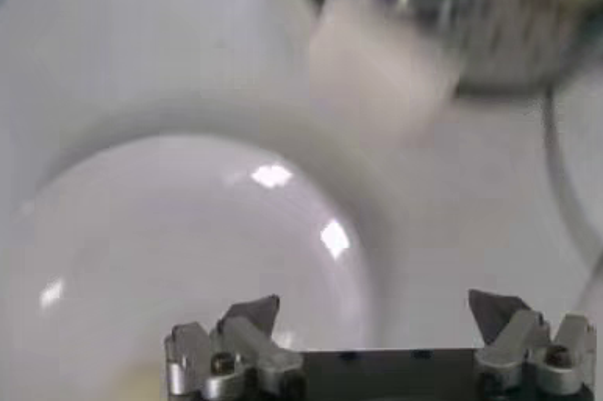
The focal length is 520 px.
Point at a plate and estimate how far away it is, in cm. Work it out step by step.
Position in the image: (183, 227)
Opposite edges: (7, 383), (324, 196)
Size in pixels = √((324 − 7)² + (383 − 196)²) = 368 px
Physical size ≈ 29.0 cm
Depth = focal length × physical size ÷ size in pixels = 520 × 29.0 ÷ 368 = 41.0 cm
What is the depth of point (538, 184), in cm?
52.1
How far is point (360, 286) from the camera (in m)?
0.469
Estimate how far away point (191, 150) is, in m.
0.429
